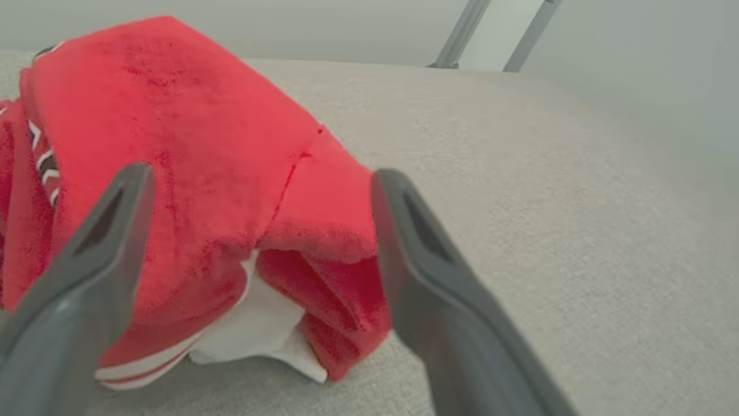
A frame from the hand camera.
How far away does the spot at [283, 184] sit from the point where this was shot (centimeters)?
Answer: It's roughly 14.8 centimetres from the lens.
Find the distance between the spot at [568, 272] and the jersey @ [179, 125]. (in centimeters)
Answer: Estimated: 30.1 centimetres.
Depth reading at the jersey @ [179, 125] (centimeters)?
Answer: About 15.8 centimetres.
Estimate how far the spot at [64, 109] lies from the spot at [718, 406] in the physical scene. (in centimeters)
Answer: Around 37.4 centimetres.
What's the camera depth reading for the spot at [64, 109] (centimeters)?
Answer: I'd estimate 15.6 centimetres.
Is the spot at [656, 92] farther from the camera than the spot at [568, 272], or is it the other way around?
Answer: The spot at [656, 92] is further.
